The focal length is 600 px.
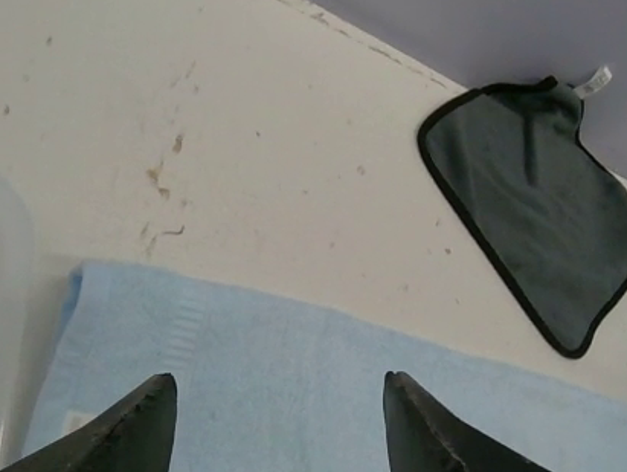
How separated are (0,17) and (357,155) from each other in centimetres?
27.7

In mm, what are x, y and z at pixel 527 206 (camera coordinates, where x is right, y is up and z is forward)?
(221, 29, 618)

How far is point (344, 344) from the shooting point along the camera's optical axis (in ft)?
1.404

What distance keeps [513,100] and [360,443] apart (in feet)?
1.463

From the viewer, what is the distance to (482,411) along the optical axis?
47.9cm

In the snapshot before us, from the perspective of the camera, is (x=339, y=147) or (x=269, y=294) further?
(x=339, y=147)

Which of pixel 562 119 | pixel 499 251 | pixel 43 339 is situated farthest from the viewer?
pixel 562 119

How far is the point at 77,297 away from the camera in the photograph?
33.7 cm

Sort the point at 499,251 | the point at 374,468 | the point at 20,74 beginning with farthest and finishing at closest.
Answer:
1. the point at 499,251
2. the point at 374,468
3. the point at 20,74

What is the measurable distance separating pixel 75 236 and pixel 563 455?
1.463 feet

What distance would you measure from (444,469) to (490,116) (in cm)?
60.6

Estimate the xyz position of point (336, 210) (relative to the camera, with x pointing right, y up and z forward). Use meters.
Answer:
(0.018, 0.020, 0.475)

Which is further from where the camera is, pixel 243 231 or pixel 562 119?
pixel 562 119

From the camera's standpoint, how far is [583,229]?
26.25 inches

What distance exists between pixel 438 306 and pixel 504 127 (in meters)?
0.254

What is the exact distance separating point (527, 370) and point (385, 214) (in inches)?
7.68

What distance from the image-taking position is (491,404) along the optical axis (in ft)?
1.602

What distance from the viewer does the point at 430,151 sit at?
22.18 inches

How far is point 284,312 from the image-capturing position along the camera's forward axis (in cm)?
41.0

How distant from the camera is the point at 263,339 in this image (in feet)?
1.288

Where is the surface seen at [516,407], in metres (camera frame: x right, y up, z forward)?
(0.176, -0.148, 0.505)

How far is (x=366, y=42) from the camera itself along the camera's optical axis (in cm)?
58.1

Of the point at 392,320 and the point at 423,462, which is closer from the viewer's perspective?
the point at 423,462
